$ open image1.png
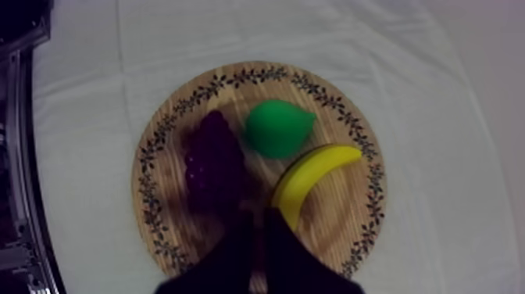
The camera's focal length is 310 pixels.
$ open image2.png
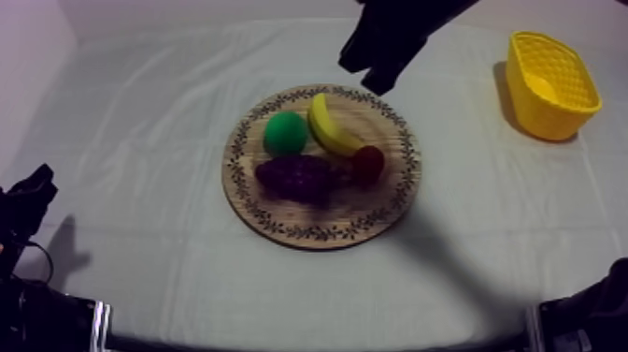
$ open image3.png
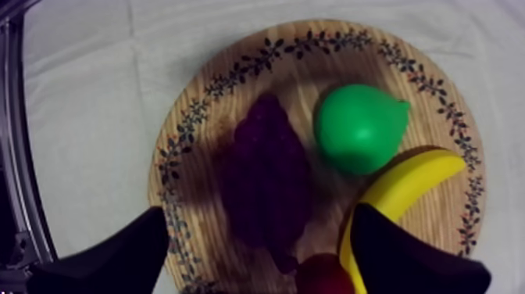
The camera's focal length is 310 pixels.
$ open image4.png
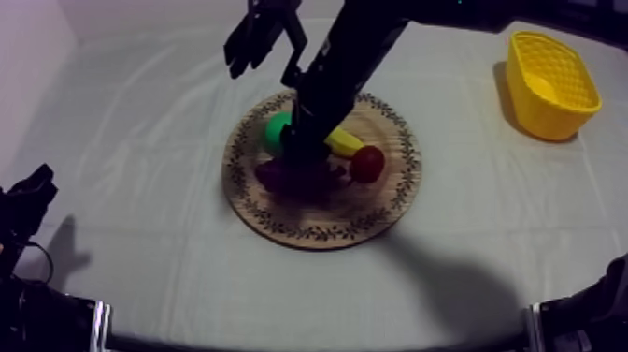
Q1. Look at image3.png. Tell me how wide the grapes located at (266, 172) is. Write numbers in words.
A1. Sixty-three millimetres

